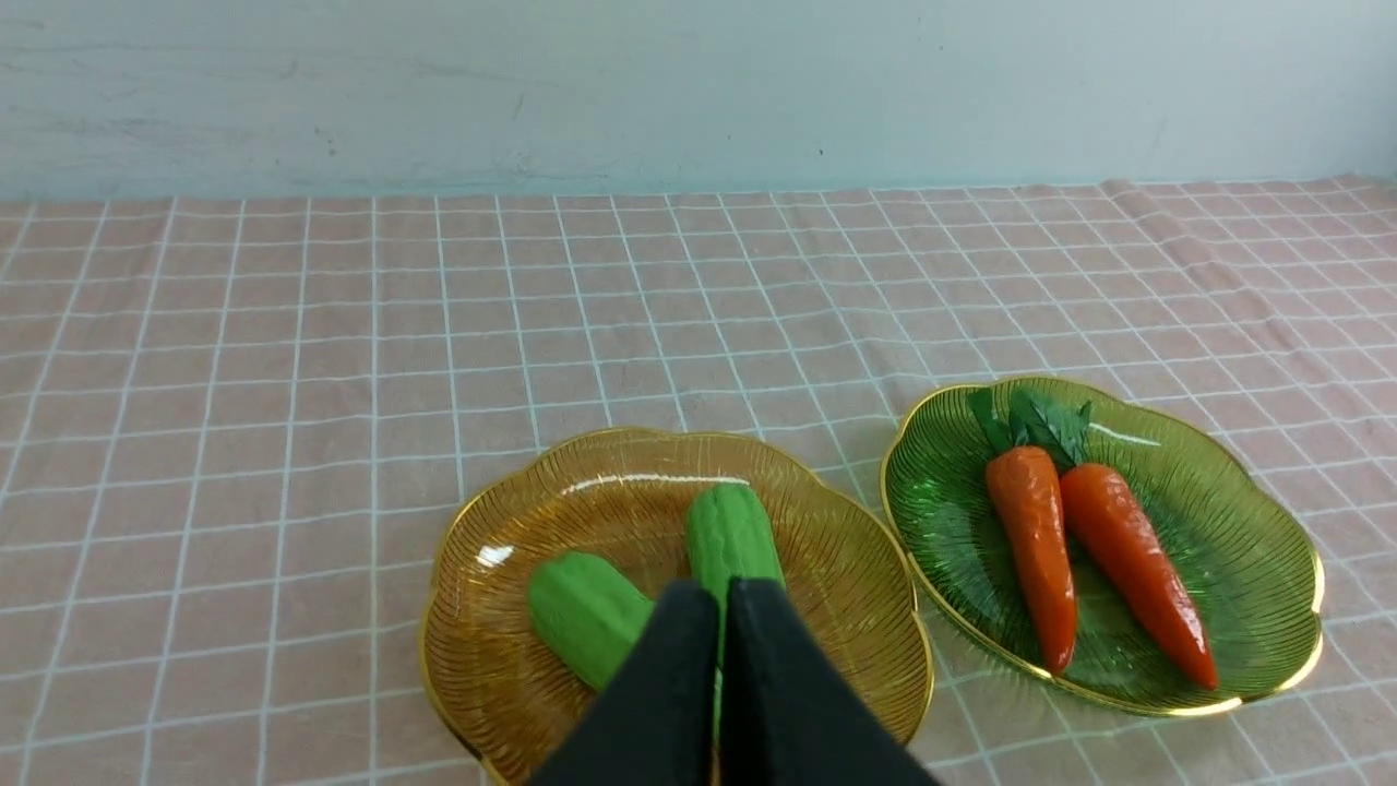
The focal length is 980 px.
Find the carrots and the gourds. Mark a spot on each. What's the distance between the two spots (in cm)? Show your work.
Carrots: at (1033, 547), depth: about 55.3 cm
Gourds: at (583, 610), depth: about 46.5 cm
Offset across the image: about 24.2 cm
Depth offset = 55.3 - 46.5 = 8.8 cm
Straight-line distance = sqrt(offset across the image^2 + depth offset^2) = sqrt(24.2^2 + 8.8^2) = 25.8 cm
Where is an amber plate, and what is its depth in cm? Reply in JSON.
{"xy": [852, 610], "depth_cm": 52.9}
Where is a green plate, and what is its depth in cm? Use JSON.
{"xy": [1245, 534], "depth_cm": 58.9}
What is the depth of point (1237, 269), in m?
0.880
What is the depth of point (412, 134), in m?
0.766
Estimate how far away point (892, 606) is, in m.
0.514
